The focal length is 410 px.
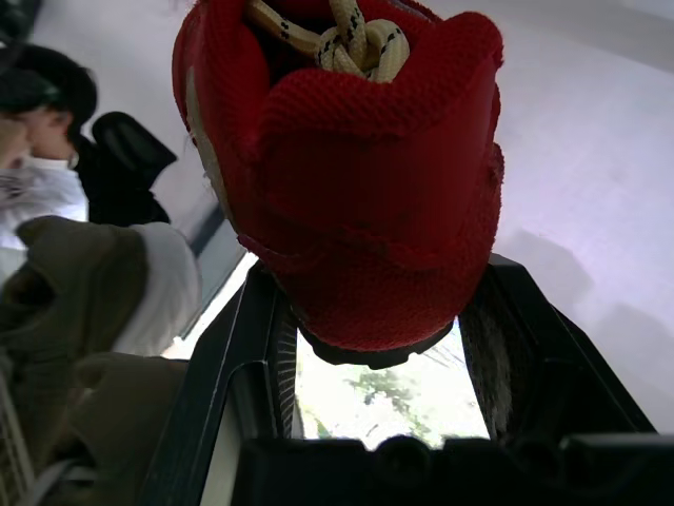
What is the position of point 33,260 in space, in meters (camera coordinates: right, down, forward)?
(-0.194, 0.006, 0.262)

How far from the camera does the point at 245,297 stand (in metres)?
0.076

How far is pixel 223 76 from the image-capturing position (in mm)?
59

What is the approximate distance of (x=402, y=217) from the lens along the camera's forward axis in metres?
0.057

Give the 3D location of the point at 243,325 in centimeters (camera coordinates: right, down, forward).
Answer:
(-1.6, 1.3, 7.0)

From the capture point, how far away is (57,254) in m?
0.268

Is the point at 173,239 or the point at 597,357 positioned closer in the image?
the point at 597,357

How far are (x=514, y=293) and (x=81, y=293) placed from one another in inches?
11.24

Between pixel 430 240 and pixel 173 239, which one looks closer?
pixel 430 240

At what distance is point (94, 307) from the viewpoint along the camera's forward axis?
27.9 cm

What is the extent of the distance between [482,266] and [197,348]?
0.051 meters

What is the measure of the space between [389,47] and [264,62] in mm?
19

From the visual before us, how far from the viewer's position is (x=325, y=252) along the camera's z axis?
6.1 cm

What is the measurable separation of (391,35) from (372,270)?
1.45 inches

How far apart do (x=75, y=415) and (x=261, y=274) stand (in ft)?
0.524

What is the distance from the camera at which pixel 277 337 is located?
6.8 cm

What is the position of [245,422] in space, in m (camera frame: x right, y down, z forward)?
(-0.015, 0.028, 0.067)

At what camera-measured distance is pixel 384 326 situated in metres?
0.072

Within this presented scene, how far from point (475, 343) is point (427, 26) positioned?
0.059 meters

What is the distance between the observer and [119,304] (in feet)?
0.952

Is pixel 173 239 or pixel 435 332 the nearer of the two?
pixel 435 332
